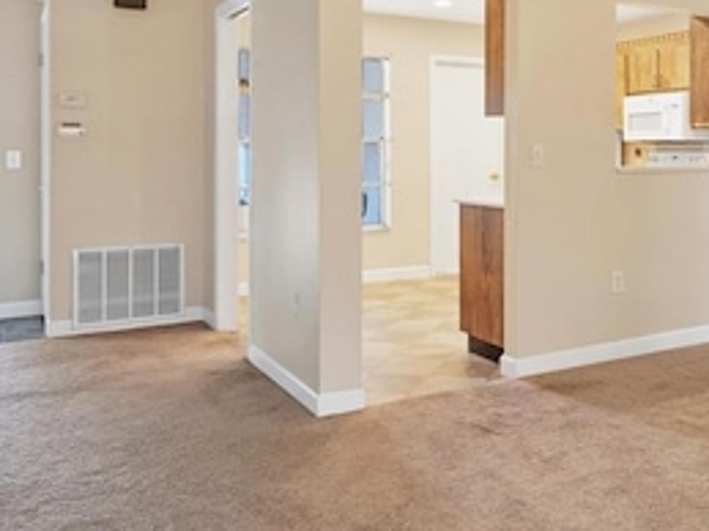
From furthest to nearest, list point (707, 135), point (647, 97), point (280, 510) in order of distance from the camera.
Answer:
1. point (647, 97)
2. point (707, 135)
3. point (280, 510)

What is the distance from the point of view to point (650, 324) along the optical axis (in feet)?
15.7

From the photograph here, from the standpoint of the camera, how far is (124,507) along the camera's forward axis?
10.5 feet

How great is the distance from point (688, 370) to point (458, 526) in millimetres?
2157

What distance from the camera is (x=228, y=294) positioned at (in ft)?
20.0

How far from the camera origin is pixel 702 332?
16.2 ft

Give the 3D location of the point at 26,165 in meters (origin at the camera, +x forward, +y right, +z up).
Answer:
(6.97, -2.37, 0.79)

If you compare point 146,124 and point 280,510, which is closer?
point 280,510

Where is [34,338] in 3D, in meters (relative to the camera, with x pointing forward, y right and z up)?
(6.16, -2.00, -0.43)

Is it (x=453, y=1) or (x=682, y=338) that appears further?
(x=453, y=1)

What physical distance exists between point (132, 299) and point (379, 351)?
196 centimetres

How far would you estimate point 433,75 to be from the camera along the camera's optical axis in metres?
8.32

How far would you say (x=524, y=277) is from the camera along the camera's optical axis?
175 inches

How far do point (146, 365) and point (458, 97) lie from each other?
450 cm

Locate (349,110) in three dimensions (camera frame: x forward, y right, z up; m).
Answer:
(3.92, -0.01, 0.72)

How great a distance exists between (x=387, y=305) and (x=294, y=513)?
389cm

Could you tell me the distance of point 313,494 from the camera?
318 centimetres

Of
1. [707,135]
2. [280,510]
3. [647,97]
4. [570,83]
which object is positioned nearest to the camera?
[280,510]

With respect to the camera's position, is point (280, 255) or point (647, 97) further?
point (647, 97)

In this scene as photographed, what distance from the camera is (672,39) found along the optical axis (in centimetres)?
652

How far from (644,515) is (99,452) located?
2.20 meters

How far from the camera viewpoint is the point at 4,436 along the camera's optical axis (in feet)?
13.4

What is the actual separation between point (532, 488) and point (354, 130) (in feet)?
5.92
